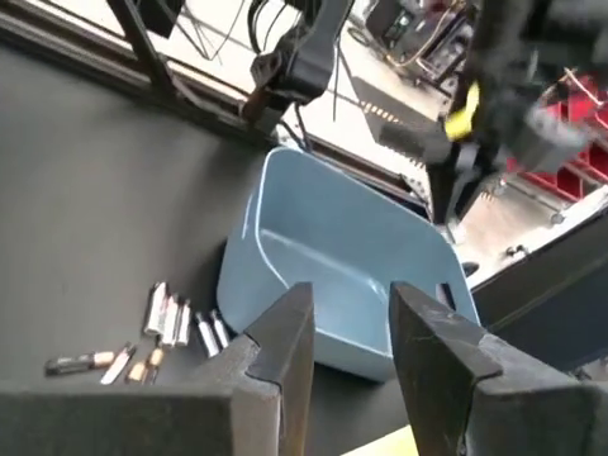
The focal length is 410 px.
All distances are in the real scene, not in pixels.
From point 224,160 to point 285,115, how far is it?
182 millimetres

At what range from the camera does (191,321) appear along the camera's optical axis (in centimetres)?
38.7

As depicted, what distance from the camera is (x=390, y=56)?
5.203m

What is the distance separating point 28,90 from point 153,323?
29.9 cm

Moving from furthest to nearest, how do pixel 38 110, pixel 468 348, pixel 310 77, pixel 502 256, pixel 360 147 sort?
pixel 502 256 > pixel 360 147 > pixel 310 77 > pixel 38 110 > pixel 468 348

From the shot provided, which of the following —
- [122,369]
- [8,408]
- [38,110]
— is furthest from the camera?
[38,110]

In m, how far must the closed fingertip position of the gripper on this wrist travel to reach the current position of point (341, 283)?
0.441

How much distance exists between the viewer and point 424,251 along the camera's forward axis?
0.530 meters

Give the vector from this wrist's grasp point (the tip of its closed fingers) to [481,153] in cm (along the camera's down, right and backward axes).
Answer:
(-8.4, 14.3, -24.8)

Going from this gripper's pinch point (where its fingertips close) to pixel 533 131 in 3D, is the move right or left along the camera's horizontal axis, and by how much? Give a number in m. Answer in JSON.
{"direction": "right", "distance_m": 0.168}

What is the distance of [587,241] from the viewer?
1.528 metres

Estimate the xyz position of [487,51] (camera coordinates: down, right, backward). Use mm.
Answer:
(-143, 148, -329)

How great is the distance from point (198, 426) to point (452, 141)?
0.347m

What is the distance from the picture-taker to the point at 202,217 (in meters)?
0.476

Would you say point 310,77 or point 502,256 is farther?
point 502,256

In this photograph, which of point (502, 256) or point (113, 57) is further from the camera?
point (502, 256)

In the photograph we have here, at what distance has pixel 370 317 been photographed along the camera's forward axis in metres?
0.533

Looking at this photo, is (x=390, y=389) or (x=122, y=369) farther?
(x=390, y=389)

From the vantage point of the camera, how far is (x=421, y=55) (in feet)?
17.275

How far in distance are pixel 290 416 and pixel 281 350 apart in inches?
0.47

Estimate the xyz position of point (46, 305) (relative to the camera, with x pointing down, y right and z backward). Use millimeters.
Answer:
(61, -202, -322)

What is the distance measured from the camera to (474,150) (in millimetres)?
351

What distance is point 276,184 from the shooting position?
1.558 ft

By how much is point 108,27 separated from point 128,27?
0.144m

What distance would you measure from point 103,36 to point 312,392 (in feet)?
1.767

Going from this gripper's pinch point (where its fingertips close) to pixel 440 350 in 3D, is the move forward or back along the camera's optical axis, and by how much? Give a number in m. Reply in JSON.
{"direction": "back", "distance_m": 0.039}

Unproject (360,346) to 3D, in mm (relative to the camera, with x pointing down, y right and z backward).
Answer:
(116, 56, -403)
